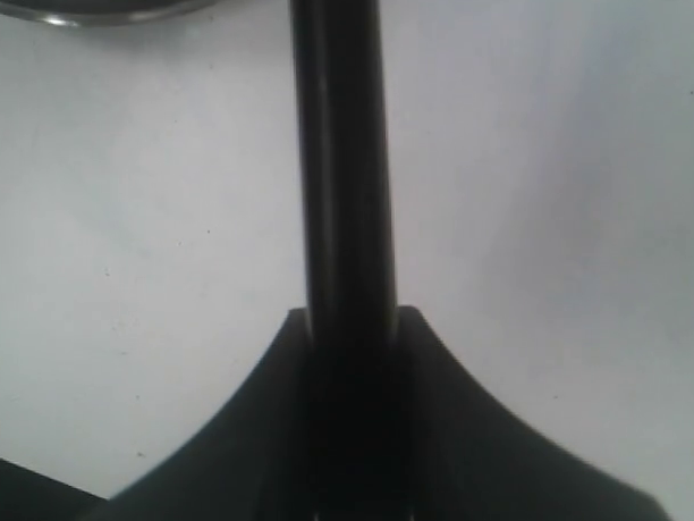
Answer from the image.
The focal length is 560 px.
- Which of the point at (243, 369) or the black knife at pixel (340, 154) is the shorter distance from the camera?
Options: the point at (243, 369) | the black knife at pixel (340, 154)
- the black knife at pixel (340, 154)
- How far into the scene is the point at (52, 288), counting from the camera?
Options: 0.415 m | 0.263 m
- 0.263 m
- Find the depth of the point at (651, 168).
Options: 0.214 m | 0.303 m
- 0.214 m
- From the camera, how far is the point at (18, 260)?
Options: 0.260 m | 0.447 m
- 0.260 m
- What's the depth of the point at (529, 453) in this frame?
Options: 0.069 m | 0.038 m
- 0.069 m
